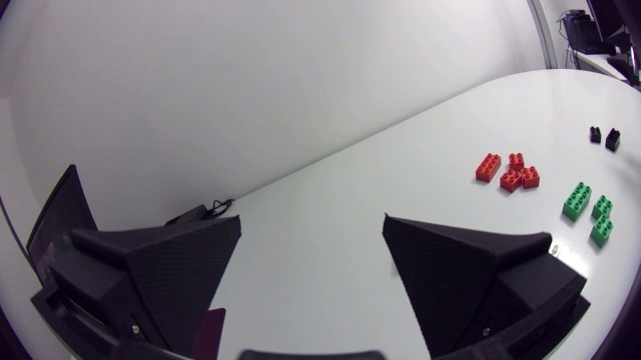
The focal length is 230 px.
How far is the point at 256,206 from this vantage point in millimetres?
705

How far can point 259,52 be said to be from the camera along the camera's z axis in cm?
67.2

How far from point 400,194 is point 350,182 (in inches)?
6.46

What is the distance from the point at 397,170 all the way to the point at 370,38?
47.2 centimetres

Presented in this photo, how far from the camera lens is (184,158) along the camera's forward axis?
78.0 centimetres

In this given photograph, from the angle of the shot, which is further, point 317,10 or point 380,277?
point 317,10

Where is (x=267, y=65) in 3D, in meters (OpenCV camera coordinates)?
(-0.138, -0.320, 0.690)

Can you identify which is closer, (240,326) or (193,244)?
(193,244)

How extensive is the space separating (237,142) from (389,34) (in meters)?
0.66

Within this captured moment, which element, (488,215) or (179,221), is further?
(179,221)

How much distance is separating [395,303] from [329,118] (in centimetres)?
63.0

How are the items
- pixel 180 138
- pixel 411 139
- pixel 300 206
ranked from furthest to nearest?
pixel 180 138 → pixel 411 139 → pixel 300 206

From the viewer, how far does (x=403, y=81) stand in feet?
2.40

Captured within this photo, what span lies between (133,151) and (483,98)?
1365mm

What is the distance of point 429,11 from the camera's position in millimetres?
633

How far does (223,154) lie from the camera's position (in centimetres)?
78.7

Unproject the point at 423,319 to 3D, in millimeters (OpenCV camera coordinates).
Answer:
(45, 63, 67)

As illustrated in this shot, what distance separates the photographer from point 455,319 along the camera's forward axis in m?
0.05

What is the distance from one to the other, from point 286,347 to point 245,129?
67.2cm

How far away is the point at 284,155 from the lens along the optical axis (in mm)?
805

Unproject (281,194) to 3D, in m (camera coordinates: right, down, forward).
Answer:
(-0.087, 0.098, 0.698)

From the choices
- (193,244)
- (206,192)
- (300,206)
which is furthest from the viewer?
(206,192)

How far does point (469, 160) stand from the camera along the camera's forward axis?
1.297 feet
